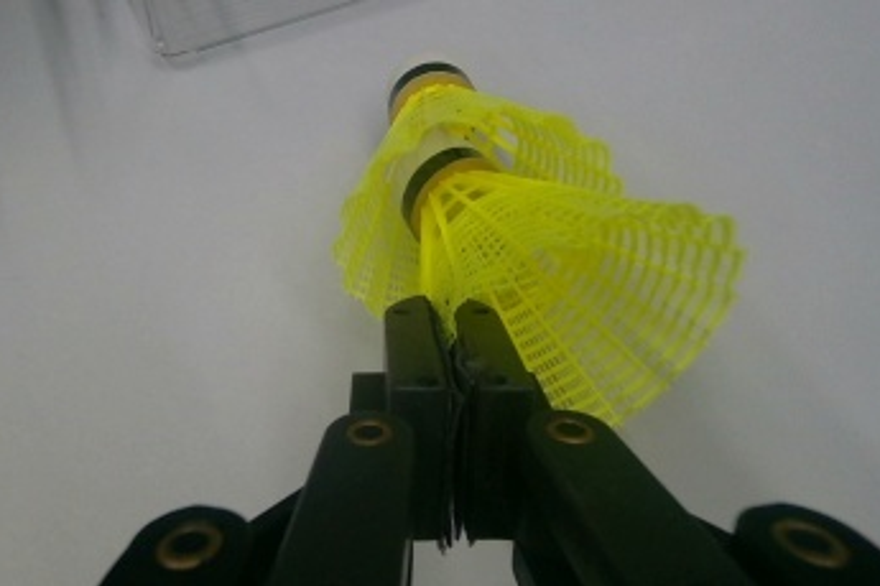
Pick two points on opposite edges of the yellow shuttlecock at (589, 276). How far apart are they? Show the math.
Physical size ≈ 9.7 cm
Endpoints: (370, 164), (708, 338)
Apparent size = √((708 - 370)² + (338 - 164)²) = 380 px
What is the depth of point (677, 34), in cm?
19.2
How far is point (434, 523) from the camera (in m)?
0.075
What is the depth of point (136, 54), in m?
0.205
